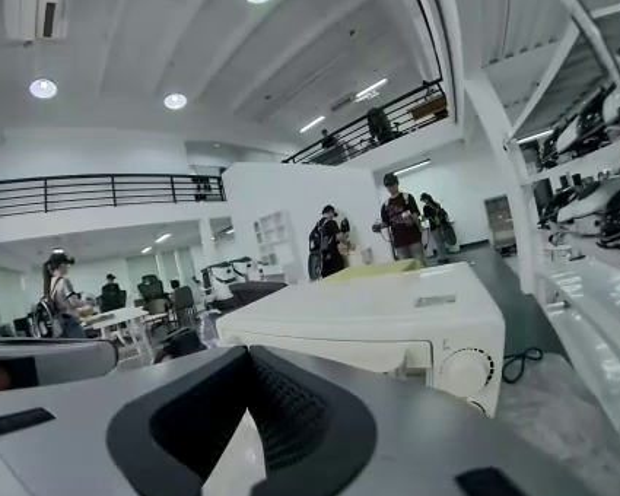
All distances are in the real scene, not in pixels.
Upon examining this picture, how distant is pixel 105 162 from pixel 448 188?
302.23 inches

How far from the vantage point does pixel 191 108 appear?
4.879 meters

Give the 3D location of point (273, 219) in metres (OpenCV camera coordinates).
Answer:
(-0.789, -0.627, 4.741)

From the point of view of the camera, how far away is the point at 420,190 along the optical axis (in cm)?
510.4

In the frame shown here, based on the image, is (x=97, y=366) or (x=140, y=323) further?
(x=140, y=323)

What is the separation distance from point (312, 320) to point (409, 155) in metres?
5.501

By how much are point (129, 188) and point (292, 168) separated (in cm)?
364.4

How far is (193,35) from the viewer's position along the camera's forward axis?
9.078 feet

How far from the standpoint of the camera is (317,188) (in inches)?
170.36

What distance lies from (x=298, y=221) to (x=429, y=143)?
3.453m

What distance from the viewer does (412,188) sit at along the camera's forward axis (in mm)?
5191

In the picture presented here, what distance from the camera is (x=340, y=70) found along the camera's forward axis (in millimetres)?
5062

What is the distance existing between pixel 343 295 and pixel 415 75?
252.57 inches

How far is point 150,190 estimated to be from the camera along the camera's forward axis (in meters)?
3.943

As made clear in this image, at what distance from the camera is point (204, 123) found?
16.951 ft

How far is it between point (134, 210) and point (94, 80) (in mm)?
3153

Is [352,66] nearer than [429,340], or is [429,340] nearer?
[429,340]

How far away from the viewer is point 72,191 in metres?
2.528

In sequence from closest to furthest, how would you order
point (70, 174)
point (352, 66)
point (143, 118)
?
point (70, 174), point (143, 118), point (352, 66)

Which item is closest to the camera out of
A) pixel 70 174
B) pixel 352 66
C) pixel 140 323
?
pixel 140 323

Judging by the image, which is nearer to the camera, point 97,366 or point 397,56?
point 97,366

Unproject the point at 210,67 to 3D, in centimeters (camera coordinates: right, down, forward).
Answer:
(-205.7, -422.8, 375.5)

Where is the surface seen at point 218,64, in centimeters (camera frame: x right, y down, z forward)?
(-185.6, -423.0, 372.5)
